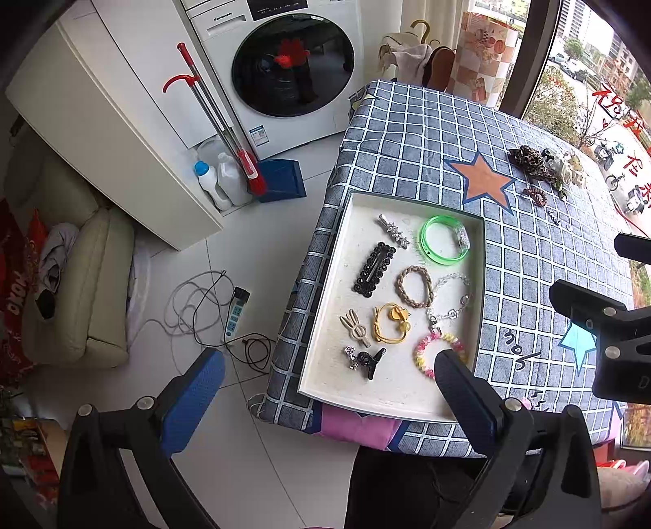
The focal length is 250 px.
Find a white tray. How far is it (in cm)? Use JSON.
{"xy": [345, 260], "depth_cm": 36.2}
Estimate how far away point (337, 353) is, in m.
0.321
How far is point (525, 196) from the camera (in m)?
0.359
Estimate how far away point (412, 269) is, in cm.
34.0
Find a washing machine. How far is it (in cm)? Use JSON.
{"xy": [285, 69], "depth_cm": 70.7}
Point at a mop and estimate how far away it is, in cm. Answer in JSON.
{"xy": [220, 122], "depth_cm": 82.3}
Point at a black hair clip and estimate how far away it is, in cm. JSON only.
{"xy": [374, 266], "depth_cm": 34.5}
